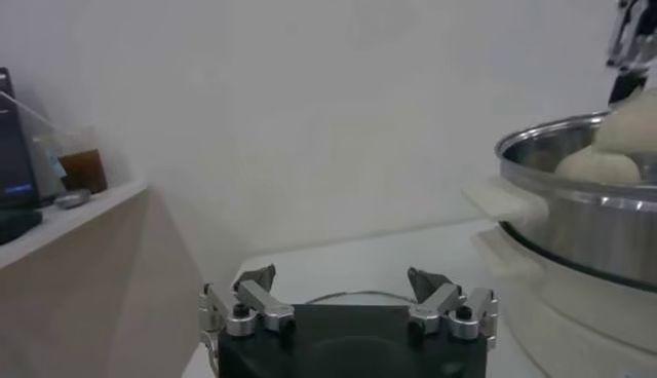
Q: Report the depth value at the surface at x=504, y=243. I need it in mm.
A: 325 mm.
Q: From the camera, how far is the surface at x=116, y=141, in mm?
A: 668 mm.
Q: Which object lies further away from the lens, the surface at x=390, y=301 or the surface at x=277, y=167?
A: The surface at x=277, y=167.
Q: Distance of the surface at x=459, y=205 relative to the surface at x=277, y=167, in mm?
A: 365 mm.
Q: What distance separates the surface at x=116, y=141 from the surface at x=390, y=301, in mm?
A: 601 mm.
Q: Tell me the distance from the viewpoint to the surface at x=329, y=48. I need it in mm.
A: 593 mm.
